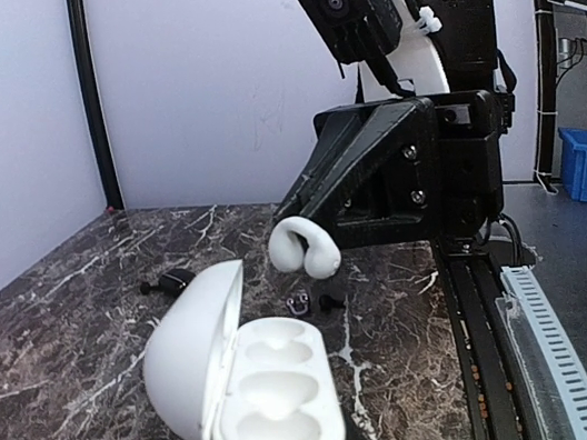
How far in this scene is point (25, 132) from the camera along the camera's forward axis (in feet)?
2.050

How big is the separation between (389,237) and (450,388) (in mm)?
218

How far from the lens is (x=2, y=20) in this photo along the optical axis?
52.7cm

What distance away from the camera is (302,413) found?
0.210ft

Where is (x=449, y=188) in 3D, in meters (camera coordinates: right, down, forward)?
(0.076, -0.015, 0.174)

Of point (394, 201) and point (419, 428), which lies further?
point (394, 201)

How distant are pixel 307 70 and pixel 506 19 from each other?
421 mm

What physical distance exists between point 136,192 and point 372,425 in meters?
0.824

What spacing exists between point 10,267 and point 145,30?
0.578 meters

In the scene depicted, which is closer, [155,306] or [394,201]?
[394,201]

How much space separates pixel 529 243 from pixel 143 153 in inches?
32.47

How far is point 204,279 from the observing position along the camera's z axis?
93 millimetres

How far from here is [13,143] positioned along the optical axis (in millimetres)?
598

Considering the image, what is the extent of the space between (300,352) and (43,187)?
801mm

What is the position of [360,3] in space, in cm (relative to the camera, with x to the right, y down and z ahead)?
(3.0, -9.4, 14.6)

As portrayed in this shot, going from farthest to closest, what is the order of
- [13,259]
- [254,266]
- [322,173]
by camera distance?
[13,259] > [254,266] > [322,173]

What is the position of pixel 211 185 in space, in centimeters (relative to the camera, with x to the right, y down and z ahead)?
(-18.7, -8.1, 86.2)

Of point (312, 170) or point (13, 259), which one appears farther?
point (13, 259)

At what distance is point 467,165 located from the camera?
167 millimetres

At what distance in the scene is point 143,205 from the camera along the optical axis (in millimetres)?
923

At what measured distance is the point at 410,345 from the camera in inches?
14.11

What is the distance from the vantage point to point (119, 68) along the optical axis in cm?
78.3

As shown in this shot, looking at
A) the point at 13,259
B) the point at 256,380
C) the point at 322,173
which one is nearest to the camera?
the point at 256,380
